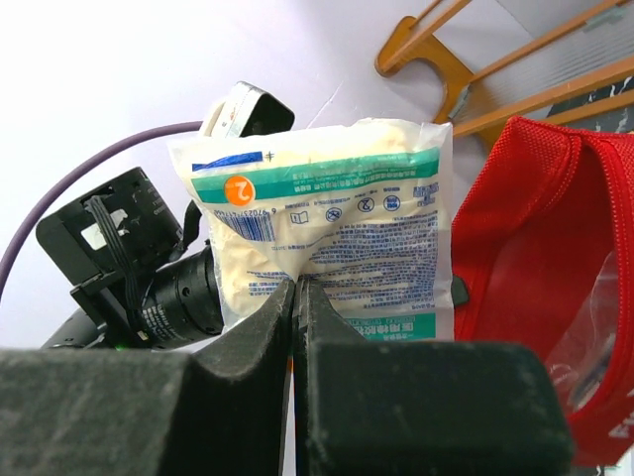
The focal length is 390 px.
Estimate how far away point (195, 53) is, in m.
0.542
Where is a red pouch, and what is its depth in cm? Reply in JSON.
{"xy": [545, 218], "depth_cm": 16.4}
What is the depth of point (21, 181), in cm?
50.3
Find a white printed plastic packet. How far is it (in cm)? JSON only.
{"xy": [340, 205], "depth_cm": 12.2}
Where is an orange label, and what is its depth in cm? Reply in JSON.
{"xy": [239, 187], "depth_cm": 12.2}
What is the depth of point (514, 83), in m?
0.536
